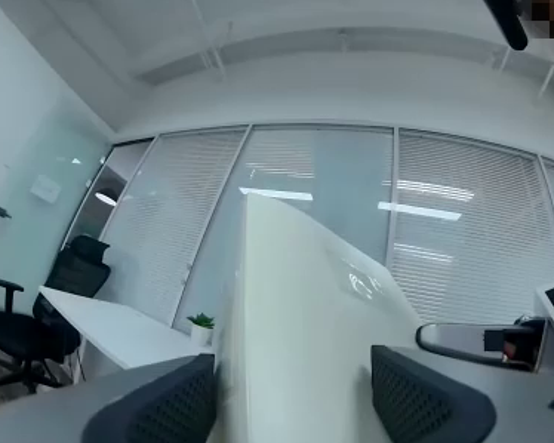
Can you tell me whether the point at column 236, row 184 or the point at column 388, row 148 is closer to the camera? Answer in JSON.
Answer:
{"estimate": "point at column 388, row 148"}
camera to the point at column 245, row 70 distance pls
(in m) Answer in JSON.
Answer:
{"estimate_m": 2.18}
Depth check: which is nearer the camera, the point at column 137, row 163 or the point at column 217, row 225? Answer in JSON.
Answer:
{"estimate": "point at column 217, row 225"}
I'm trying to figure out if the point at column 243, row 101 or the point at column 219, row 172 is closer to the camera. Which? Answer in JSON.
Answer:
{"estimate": "point at column 219, row 172"}
